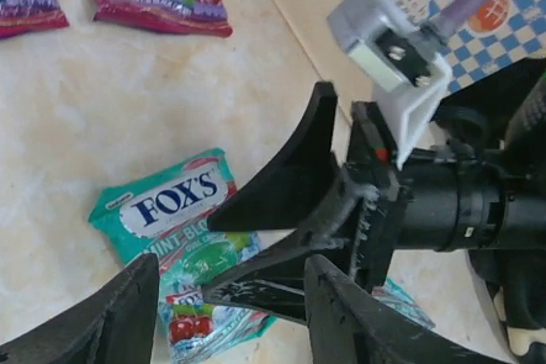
(1) For the glossy teal candy packet seen at [155, 214], what's the left/right correction for the gripper (cm)? No need to be exact. Just the number. Count right as positive.
Solution: -6
(2) how far do I still have to push forward to be even with the glossy teal candy packet seen at [155, 214]
In cm, please. No need to be exact. Just the number.
Solution: 15
